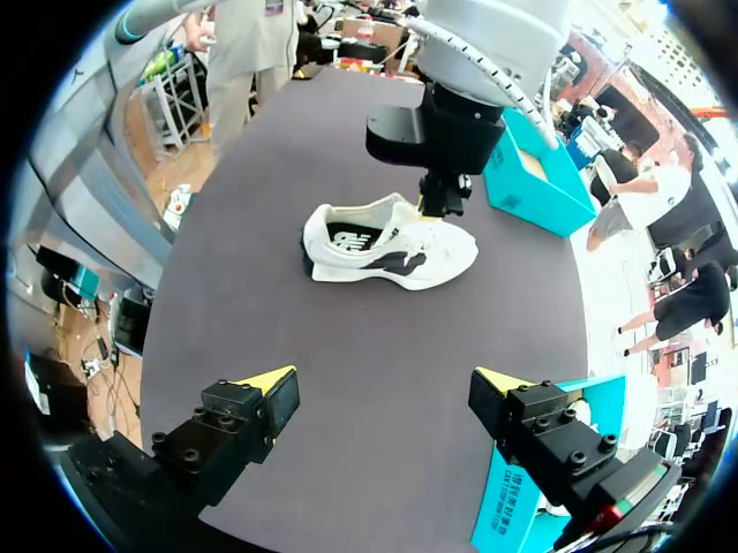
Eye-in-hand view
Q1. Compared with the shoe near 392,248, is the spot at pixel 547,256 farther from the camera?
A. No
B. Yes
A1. B

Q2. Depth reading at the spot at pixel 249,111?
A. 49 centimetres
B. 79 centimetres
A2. B

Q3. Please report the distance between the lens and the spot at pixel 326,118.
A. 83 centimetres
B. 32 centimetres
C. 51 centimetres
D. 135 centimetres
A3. C

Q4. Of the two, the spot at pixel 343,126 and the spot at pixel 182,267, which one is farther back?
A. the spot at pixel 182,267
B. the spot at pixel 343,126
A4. B

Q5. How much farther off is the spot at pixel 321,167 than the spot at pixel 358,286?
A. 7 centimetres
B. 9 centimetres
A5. A

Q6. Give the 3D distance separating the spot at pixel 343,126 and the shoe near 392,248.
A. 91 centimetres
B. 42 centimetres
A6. B

